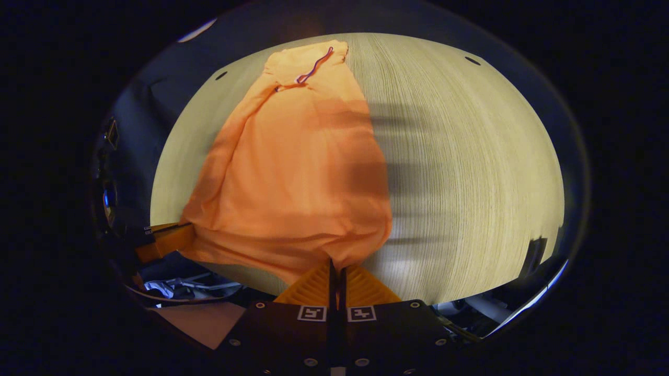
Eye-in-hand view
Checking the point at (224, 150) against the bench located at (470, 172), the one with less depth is the bench located at (470, 172).
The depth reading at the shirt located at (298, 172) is 171mm.
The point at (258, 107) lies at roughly 199mm from the camera.
